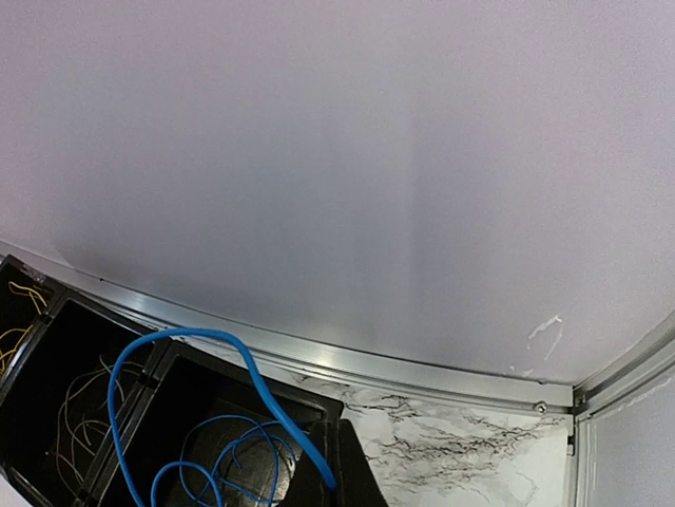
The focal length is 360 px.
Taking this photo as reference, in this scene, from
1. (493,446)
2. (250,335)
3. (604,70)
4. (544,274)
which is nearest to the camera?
(604,70)

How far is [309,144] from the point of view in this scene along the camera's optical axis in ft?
0.535

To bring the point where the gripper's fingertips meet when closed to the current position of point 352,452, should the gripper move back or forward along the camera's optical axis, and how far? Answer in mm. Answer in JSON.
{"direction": "back", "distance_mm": 19}

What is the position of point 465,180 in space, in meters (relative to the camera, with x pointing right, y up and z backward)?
(0.062, 0.032, -0.155)

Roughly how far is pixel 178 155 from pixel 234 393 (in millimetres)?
162

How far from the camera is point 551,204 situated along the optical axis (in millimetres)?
149

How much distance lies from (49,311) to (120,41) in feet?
0.723

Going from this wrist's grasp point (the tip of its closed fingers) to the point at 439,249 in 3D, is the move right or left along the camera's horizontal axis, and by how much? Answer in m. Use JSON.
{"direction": "right", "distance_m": 0.059}

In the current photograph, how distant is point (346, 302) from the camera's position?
256 millimetres

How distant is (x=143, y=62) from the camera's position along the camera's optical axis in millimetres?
146

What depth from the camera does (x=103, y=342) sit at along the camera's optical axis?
0.281m

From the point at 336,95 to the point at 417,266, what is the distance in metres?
0.110

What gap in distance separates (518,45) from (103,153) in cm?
23.5

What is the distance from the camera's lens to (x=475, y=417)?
25.9cm

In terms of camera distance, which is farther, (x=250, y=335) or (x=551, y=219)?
(x=250, y=335)

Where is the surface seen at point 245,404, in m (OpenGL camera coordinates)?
(-0.063, -0.115, -0.253)

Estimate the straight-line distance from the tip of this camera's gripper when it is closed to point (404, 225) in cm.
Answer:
11.9

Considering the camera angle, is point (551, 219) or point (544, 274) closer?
point (551, 219)

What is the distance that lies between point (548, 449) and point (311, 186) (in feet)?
0.918

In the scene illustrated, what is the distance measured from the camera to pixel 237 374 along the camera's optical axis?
0.686 feet

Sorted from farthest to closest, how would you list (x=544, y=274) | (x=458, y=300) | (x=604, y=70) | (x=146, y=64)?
1. (x=458, y=300)
2. (x=544, y=274)
3. (x=146, y=64)
4. (x=604, y=70)

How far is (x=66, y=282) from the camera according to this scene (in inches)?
13.99

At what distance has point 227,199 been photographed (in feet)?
0.673

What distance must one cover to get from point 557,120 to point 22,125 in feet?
1.106

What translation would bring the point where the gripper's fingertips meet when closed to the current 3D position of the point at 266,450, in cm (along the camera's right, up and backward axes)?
(-4.8, -9.8, -15.0)

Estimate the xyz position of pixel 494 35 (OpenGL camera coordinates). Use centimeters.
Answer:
(5.9, 7.6, -10.4)

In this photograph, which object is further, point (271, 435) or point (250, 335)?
point (250, 335)
